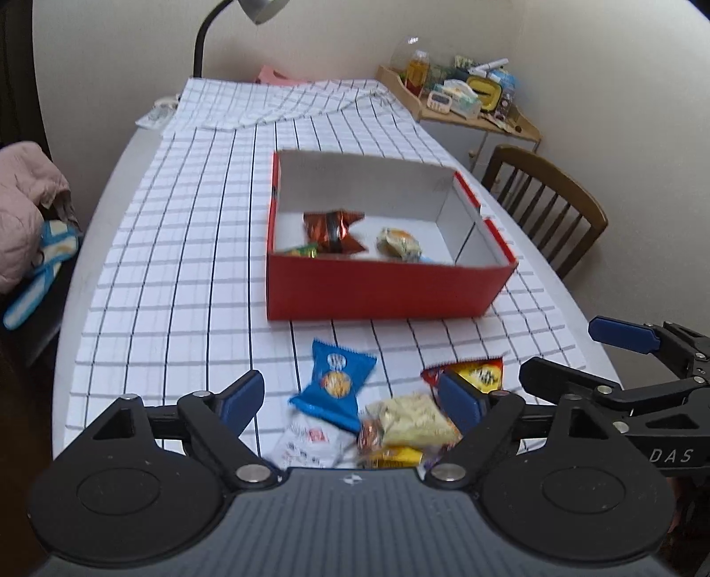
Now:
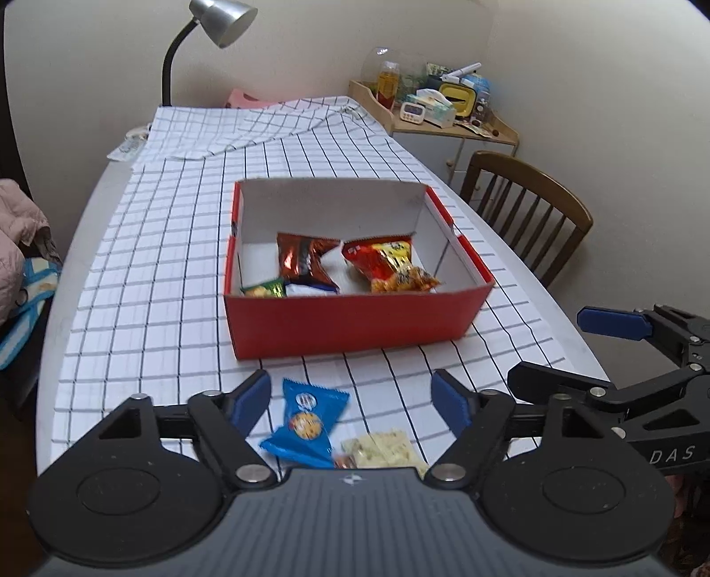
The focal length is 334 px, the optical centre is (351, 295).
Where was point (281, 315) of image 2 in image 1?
[315, 277]
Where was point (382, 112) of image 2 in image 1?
[410, 99]
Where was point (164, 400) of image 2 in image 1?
[193, 357]
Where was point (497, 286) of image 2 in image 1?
[516, 272]
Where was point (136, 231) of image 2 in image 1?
[166, 194]
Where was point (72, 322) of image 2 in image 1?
[99, 278]
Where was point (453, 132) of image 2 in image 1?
[477, 124]
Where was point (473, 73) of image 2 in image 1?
[500, 68]
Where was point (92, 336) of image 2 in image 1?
[120, 292]
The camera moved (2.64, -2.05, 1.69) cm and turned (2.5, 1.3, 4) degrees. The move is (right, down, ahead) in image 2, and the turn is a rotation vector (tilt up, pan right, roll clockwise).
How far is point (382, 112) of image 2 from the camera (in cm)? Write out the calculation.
In image 1: (410, 99)
Lens distortion: too large to triangulate
Depth ≈ 90.9 cm
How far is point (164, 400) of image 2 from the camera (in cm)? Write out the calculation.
In image 1: (193, 357)
Lens distortion: too large to triangulate
Depth ≈ 30.0 cm
